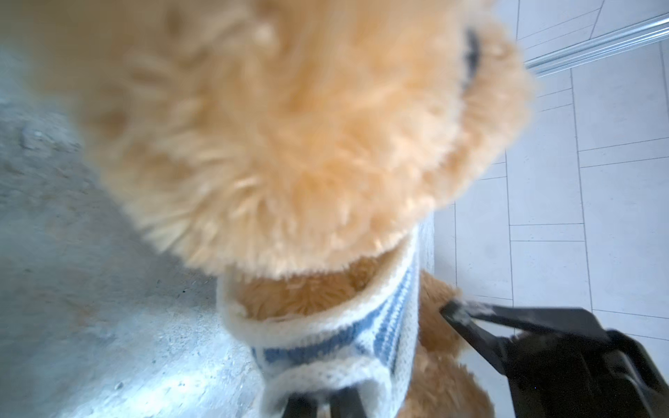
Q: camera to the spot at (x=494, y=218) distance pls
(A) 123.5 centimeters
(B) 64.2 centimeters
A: (B)
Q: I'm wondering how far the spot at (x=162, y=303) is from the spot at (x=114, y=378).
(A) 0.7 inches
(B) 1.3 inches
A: (B)
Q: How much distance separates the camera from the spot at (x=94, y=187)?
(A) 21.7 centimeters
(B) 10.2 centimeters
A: (B)
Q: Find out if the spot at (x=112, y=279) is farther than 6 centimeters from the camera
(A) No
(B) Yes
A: (B)
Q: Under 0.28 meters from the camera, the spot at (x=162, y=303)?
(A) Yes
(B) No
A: (A)
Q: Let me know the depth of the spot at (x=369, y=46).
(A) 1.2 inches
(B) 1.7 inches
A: (B)
